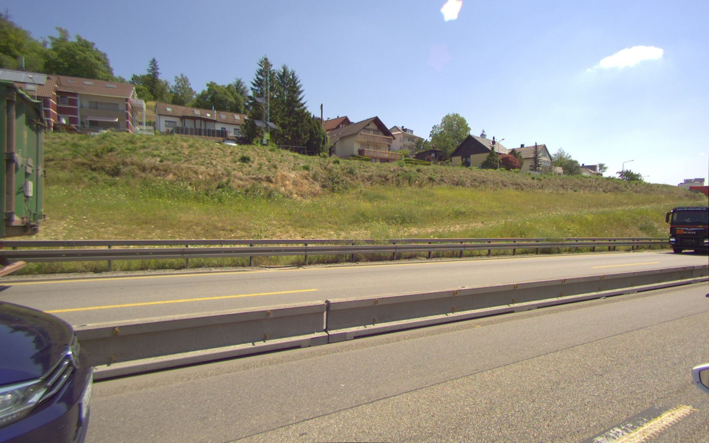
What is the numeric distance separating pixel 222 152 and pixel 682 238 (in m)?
38.0

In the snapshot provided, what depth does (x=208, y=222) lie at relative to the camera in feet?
70.3

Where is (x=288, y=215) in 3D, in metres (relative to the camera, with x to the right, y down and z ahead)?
(-4.84, -0.56, 25.68)

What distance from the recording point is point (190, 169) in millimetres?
31535

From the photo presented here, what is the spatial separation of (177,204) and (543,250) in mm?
24395

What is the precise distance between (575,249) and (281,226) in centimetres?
1793

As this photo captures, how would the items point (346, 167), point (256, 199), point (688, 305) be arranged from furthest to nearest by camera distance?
point (346, 167), point (256, 199), point (688, 305)

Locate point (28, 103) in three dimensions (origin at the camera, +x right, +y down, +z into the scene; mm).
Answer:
(-5841, -2055, 6456)

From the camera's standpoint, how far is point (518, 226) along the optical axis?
26.2 m

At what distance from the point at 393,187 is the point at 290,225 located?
897 inches

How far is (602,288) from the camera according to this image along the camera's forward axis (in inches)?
318

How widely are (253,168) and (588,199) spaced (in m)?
47.7

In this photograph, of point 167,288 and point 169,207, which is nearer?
point 167,288

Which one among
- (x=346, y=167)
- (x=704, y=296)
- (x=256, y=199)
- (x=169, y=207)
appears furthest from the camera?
(x=346, y=167)

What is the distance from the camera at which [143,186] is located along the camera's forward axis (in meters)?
28.2

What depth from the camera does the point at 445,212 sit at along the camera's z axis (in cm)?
3334

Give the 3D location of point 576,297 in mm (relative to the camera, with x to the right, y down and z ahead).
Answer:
(4550, 1458, 7554)

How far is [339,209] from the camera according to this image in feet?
93.1

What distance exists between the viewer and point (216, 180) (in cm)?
3075

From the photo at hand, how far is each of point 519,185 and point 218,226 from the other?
1978 inches

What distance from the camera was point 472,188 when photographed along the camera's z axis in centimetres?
5126

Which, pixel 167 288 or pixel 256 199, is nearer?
pixel 167 288
